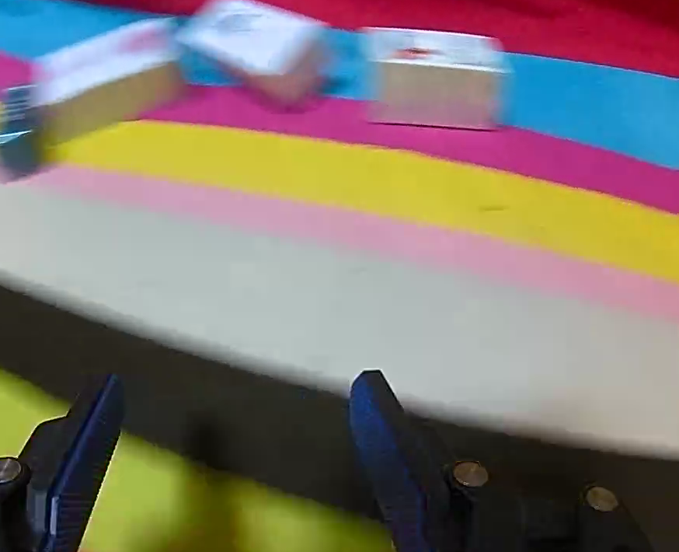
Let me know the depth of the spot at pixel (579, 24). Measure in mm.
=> The spot at pixel (579, 24) sits 262mm from the camera.
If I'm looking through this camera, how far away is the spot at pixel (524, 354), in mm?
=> The camera sees the spot at pixel (524, 354) at a depth of 174mm.
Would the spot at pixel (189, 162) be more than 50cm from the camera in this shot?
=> nope
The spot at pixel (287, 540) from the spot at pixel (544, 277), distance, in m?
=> A straight line from the spot at pixel (287, 540) to the spot at pixel (544, 277) would be 0.144m long.
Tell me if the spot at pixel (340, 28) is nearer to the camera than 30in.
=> yep
